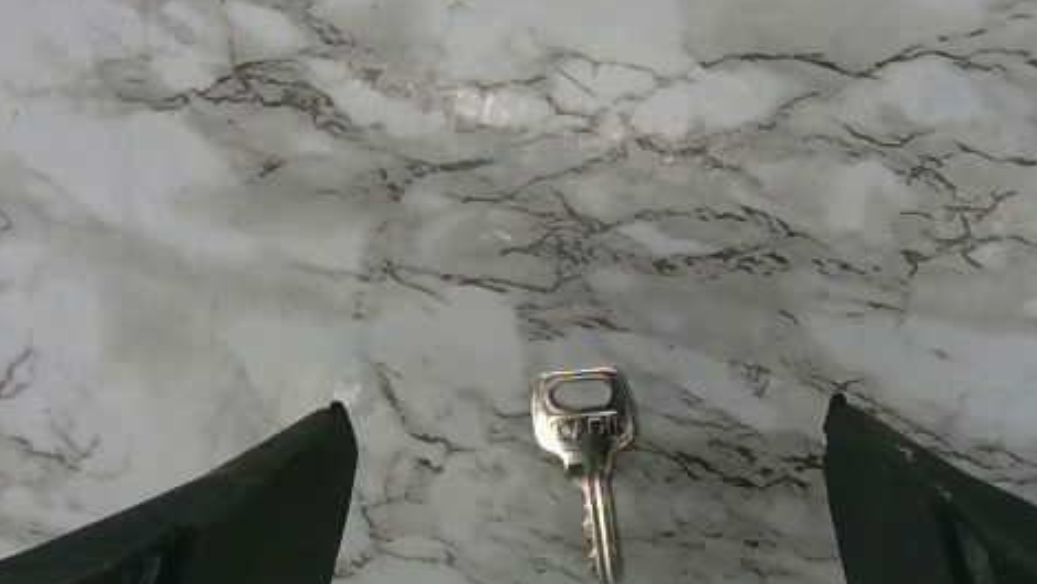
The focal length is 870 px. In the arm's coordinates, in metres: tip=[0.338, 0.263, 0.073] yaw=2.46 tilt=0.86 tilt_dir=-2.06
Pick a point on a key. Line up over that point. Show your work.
Key: pixel (584, 436)
Spot straight below the gripper: (649, 390)
Gap right in the image ≈ -0.015 m
Gap up in the image ≈ -0.011 m
Image right, in the arm's axes = (cos(yaw), sin(yaw)) = (cos(2.46), sin(2.46)) = (-0.777, 0.630)
Image up, in the arm's axes = (-sin(yaw), cos(yaw)) = (-0.630, -0.777)
Move = gap right × image right + gap up × image up = -0.015 × (-0.777, 0.630) + (-0.011) × (-0.630, -0.777) = (0.019, -0.001) m
Target = tip + move = (0.338, 0.263) + (0.019, -0.001) = (0.357, 0.262) m
Length of the move = √(0.019² + (-0.001)²) = 0.019 m
Lined up before moving (within 0.02 m)? 0.019 < 0.02, so yes
